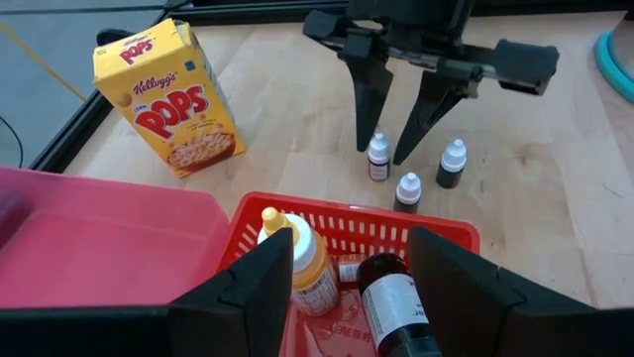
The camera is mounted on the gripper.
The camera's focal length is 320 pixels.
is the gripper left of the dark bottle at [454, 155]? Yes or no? yes
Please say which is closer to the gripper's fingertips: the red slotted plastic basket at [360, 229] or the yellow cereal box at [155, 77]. the red slotted plastic basket
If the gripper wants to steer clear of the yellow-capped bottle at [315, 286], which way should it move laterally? right
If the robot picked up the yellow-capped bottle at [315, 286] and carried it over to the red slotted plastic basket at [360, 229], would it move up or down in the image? up
